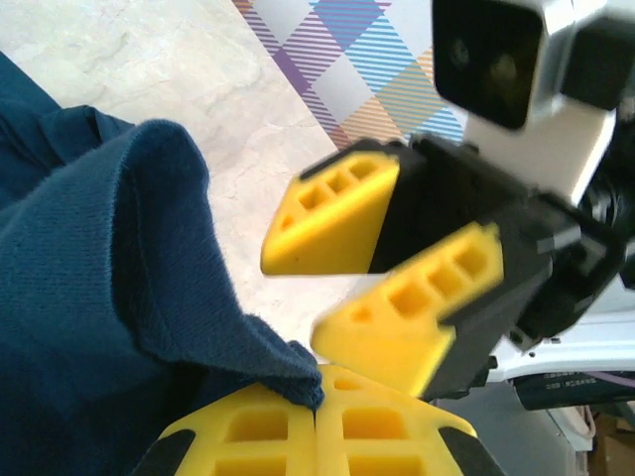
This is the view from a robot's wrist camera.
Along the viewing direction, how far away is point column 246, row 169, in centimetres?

Depth: 50.0 centimetres.

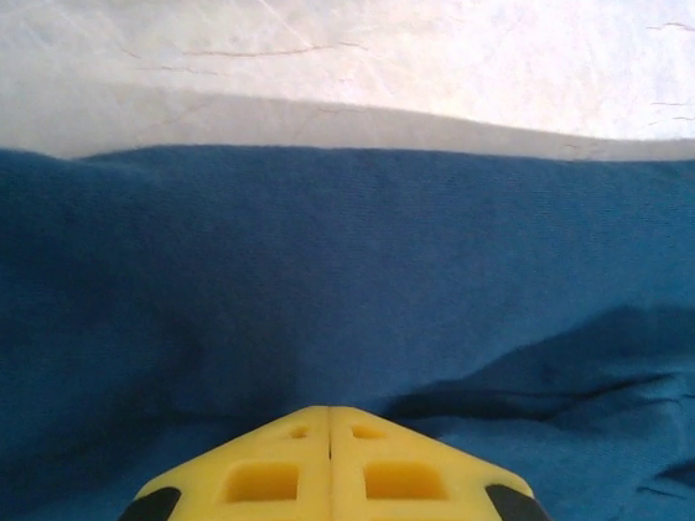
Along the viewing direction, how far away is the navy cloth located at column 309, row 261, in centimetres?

Depth: 11.1 centimetres.

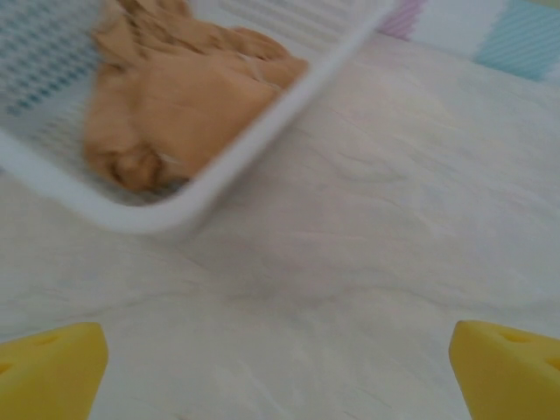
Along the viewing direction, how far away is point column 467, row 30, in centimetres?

Depth: 42.0 centimetres.

